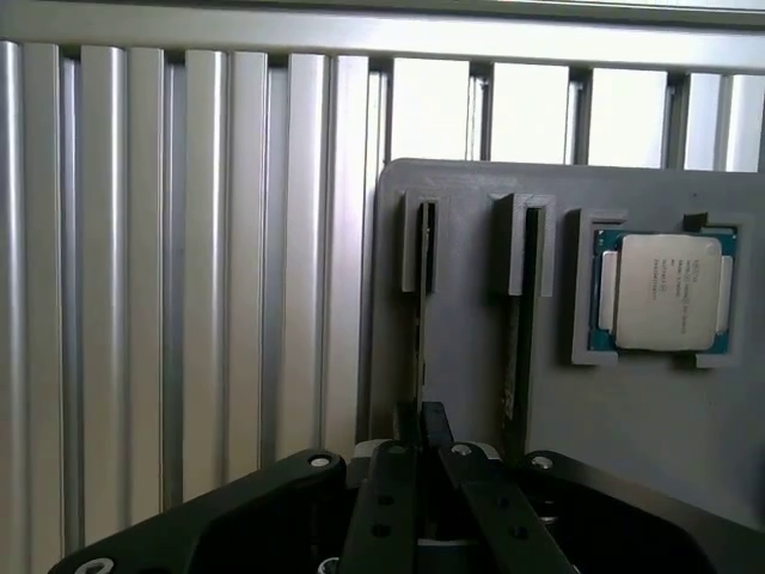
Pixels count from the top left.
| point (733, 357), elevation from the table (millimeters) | 18 |
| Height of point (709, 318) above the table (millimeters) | 21 |
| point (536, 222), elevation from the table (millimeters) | 33 |
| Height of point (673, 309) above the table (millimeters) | 21 |
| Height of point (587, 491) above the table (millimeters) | 99 |
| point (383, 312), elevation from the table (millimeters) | 0 |
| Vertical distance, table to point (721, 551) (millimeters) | 120 |
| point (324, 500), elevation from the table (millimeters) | 91 |
